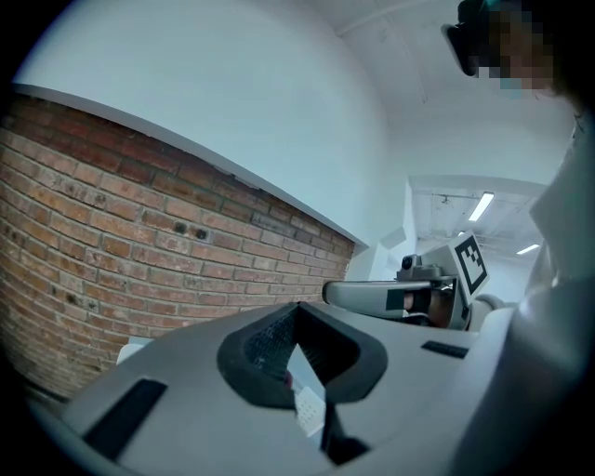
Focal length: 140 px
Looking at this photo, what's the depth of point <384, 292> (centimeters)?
The depth is 10.6 cm.
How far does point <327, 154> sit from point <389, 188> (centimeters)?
About 76.6 cm apart.
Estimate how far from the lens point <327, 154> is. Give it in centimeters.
About 57.6 cm.
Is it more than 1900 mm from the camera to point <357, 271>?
no
